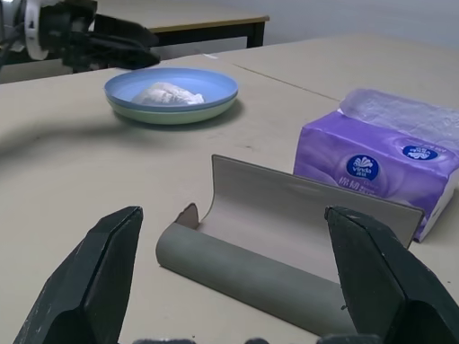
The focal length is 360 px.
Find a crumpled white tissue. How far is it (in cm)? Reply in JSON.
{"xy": [169, 93], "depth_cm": 44.7}
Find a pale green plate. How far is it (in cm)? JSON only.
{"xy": [183, 114], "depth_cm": 43.8}
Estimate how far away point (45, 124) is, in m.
0.463
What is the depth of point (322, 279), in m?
0.206
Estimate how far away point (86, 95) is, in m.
0.564
